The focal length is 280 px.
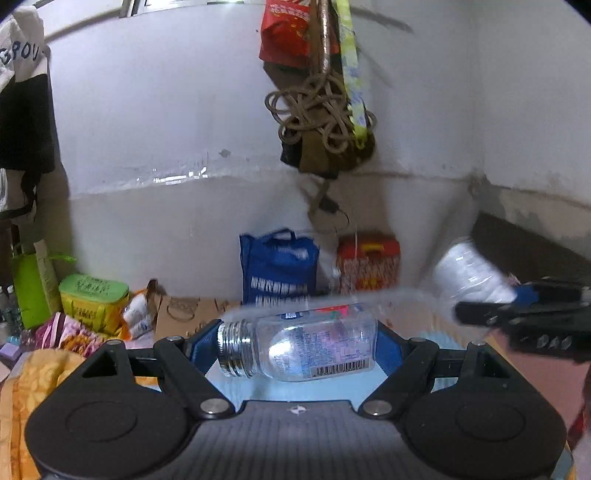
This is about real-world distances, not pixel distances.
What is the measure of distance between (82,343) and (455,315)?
37.52 inches

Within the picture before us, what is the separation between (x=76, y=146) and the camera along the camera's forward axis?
686mm

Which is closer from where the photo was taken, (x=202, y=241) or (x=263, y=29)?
(x=263, y=29)

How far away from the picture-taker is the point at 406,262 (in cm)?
116.6

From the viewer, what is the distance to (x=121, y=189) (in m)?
0.793

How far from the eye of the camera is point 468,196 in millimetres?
1110

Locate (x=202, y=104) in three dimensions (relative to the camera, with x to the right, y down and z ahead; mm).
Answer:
(-305, -519, 764)

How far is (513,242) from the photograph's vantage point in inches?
35.83

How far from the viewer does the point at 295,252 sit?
910mm

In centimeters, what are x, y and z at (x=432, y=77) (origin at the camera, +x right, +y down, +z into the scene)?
(58.7, -78.9, 86.9)

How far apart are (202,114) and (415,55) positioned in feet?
2.910

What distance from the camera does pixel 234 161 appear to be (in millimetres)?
861

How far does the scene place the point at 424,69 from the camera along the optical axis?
85.2 centimetres

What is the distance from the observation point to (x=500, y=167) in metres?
0.975

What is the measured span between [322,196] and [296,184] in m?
0.101

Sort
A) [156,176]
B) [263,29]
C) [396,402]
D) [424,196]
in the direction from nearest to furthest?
[396,402]
[263,29]
[156,176]
[424,196]

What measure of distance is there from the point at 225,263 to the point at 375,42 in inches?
41.18

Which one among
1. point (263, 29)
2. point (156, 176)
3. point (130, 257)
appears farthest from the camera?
point (130, 257)

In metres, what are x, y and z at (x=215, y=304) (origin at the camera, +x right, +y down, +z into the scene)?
(-0.301, 0.161, 1.007)

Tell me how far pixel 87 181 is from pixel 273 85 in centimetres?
73.4

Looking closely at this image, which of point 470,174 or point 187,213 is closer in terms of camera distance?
point 187,213

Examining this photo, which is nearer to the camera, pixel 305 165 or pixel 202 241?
pixel 305 165

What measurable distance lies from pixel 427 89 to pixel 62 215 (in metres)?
1.535
